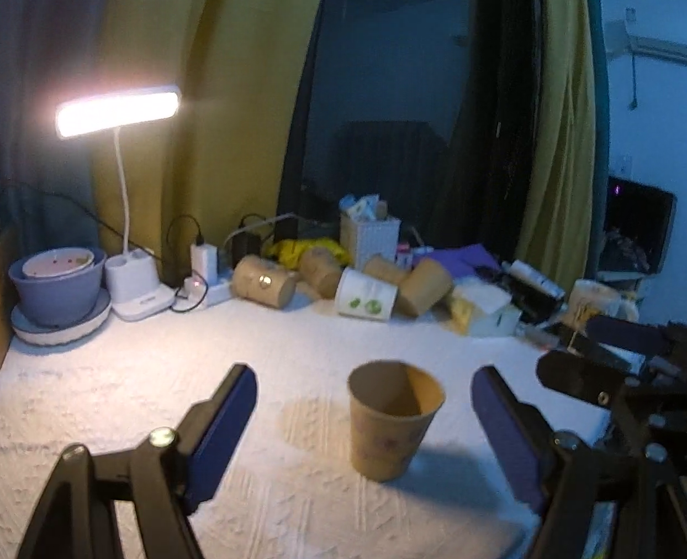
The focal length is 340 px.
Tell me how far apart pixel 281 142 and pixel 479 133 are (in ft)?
2.937

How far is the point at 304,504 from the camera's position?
0.692ft

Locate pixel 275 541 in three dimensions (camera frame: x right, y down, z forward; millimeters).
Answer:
(-49, 177, 177)

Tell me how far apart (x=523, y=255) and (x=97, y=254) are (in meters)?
1.238

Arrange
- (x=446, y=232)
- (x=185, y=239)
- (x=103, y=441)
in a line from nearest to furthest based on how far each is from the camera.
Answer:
(x=103, y=441) < (x=185, y=239) < (x=446, y=232)

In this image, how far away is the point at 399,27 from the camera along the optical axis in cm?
74.0

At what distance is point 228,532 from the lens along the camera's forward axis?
0.579 ft

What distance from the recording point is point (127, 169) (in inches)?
16.09

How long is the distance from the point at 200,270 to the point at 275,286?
0.134 meters

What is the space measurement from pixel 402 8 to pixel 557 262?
99.0cm

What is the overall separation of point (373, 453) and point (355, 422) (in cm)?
3.1

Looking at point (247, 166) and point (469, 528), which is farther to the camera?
point (247, 166)

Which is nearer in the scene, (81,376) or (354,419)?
(354,419)

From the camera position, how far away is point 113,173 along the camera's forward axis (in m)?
0.396

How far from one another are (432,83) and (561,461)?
3.577ft

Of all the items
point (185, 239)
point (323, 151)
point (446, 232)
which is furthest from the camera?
point (446, 232)

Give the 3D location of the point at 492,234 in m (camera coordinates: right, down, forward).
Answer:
(0.545, -0.168, 1.147)

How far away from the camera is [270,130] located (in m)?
0.541

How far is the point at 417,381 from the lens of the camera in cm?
26.1

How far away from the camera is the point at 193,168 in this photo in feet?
1.624

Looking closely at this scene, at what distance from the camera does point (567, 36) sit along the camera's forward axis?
77.0 centimetres

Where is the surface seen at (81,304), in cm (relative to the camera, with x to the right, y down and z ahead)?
(-35.6, 3.3, 35.6)
